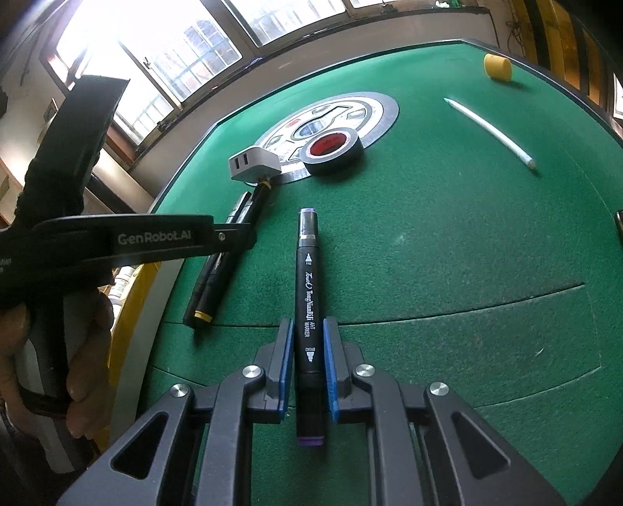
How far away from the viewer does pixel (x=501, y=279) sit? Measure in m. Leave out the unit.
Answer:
0.097
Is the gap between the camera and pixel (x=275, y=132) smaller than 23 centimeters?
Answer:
No
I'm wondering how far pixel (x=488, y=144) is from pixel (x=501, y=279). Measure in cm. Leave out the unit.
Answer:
12.8
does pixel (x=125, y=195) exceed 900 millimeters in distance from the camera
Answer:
Yes
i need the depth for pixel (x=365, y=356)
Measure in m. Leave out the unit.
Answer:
0.113
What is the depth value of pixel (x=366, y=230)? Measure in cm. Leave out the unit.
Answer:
15.6
